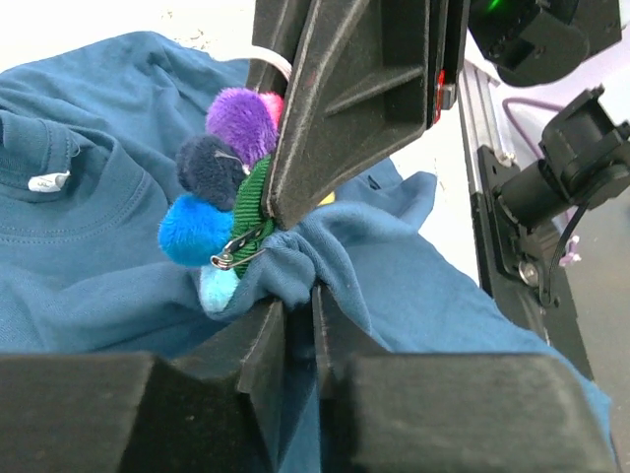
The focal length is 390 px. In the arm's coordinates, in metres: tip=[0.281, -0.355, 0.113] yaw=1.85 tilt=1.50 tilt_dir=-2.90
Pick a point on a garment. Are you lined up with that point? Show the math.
Garment: at (105, 110)
Going straight down, the gripper lands at: (300, 290)
Gap right in the image ≈ -0.111 m
Gap up in the image ≈ 0.149 m
Image right, in the arm's axes = (cos(yaw), sin(yaw)) = (cos(1.85), sin(1.85)) = (-0.276, 0.961)
Image up, in the arm's axes = (-sin(yaw), cos(yaw)) = (-0.961, -0.276)
Move = gap right × image right + gap up × image up = -0.111 × (-0.276, 0.961) + 0.149 × (-0.961, -0.276) = (-0.113, -0.148) m
New position = tip + move = (0.281, -0.355) + (-0.113, -0.148) = (0.168, -0.503) m
Distance to move = √((-0.113)² + (-0.148)²) = 0.186 m
Lined up (within 0.02 m)? 0.186 ≥ 0.02, so no
